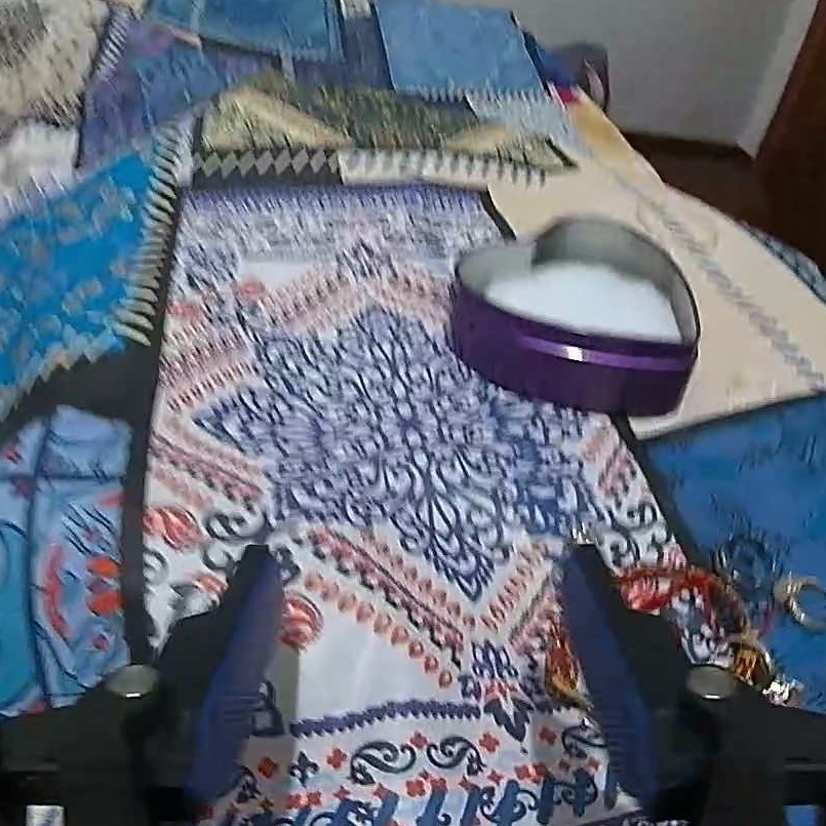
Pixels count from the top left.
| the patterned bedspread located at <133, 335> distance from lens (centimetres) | 20.7 |
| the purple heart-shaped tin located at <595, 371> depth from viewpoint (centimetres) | 22.0 |
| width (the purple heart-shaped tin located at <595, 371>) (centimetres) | 9.4 |
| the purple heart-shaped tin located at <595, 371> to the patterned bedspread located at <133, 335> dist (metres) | 0.165 |
